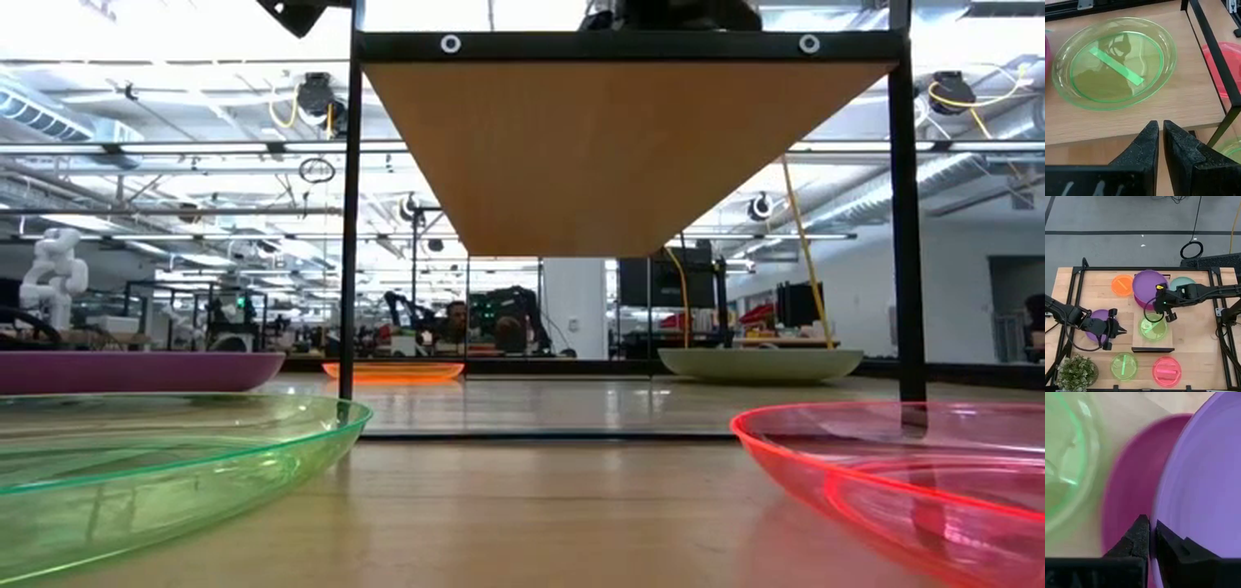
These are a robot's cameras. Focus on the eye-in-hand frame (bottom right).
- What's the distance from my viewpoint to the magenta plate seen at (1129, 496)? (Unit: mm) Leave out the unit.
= 156
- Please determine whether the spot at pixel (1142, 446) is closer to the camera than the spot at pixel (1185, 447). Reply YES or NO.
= NO.
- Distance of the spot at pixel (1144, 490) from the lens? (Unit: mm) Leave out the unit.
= 163
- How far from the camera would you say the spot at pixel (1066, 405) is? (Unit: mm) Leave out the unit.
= 128
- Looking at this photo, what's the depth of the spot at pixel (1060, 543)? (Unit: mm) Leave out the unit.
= 124
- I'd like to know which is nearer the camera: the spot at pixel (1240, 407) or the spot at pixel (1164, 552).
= spot at pixel (1164, 552)
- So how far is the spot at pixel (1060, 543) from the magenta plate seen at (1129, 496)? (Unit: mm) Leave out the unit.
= 67
